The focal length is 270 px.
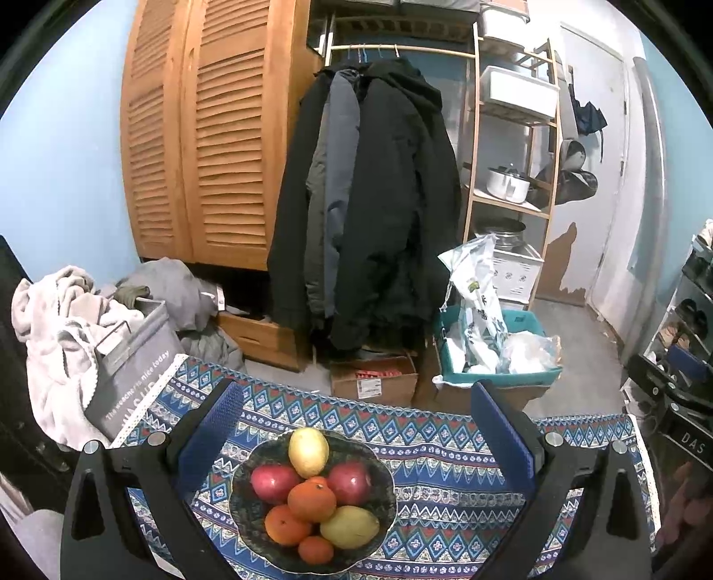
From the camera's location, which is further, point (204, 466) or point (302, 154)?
point (302, 154)

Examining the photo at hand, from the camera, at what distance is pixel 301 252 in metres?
0.66

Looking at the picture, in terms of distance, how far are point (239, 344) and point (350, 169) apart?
773 mm

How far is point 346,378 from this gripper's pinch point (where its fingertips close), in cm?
76.7

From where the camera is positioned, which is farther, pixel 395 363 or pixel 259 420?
pixel 395 363

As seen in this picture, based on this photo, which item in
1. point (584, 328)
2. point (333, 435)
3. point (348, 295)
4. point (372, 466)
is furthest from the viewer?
point (584, 328)

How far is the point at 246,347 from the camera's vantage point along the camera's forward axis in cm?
99.2

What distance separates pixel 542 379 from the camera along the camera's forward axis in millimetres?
583

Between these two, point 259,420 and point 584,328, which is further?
point 584,328

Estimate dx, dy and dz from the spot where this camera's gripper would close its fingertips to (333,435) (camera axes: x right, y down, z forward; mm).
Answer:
(-34, 182, 272)

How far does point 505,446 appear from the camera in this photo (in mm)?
72

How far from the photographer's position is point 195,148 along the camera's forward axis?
62.4 centimetres

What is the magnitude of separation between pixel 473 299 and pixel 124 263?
1.28 meters

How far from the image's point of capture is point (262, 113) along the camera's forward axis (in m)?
0.55

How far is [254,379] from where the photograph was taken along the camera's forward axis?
0.52 m

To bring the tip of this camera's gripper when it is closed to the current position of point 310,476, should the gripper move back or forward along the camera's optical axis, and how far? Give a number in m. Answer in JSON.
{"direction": "forward", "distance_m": 0.211}

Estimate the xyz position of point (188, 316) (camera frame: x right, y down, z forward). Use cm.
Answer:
(-51.6, 4.9, 73.6)

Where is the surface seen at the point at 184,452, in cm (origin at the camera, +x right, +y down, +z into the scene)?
(-5.2, 4.6, 6.2)

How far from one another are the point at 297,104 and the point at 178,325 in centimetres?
72.4

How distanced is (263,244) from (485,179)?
2.707 ft

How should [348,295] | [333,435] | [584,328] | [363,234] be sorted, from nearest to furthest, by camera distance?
[333,435] < [363,234] < [348,295] < [584,328]

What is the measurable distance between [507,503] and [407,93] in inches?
34.39

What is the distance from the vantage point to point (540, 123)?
0.61 metres

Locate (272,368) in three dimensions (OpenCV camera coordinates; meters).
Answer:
(-0.323, 0.267, 1.026)

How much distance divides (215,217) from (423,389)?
829mm

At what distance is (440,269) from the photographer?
0.64m

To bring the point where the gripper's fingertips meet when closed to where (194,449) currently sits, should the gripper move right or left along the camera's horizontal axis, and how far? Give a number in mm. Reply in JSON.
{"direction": "left", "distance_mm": 51}
